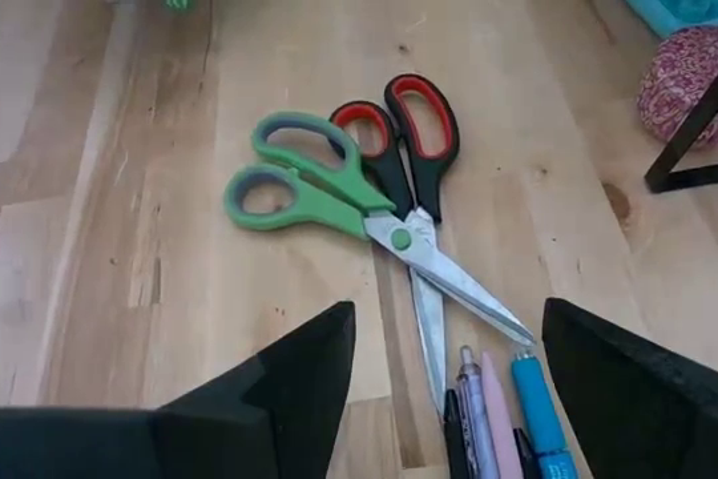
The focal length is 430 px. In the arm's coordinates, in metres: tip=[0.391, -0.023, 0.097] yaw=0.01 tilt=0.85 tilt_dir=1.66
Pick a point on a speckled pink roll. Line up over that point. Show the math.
Speckled pink roll: pixel (693, 53)
Going straight down, the gripper lands at: (449, 386)
Gap right in the picture ≈ 0.134 m
Gap up in the picture ≈ 0.157 m
Picture right, in the arm's axes = (cos(yaw), sin(yaw)) = (cos(0.01), sin(0.01)) = (1.000, 0.010)
Picture up, in the arm's axes = (-sin(yaw), cos(yaw)) = (-0.010, 1.000)
Move = gap right × picture right + gap up × picture up = 0.134 × (1.000, 0.010) + 0.157 × (-0.010, 1.000) = (0.132, 0.158) m
Target = tip + move = (0.391, -0.023) + (0.132, 0.158) = (0.523, 0.135) m
Length of the move = √(0.132² + 0.158²) = 0.206 m
Lined up before the move (within 0.02 m)? 0.206 ≥ 0.02, so no
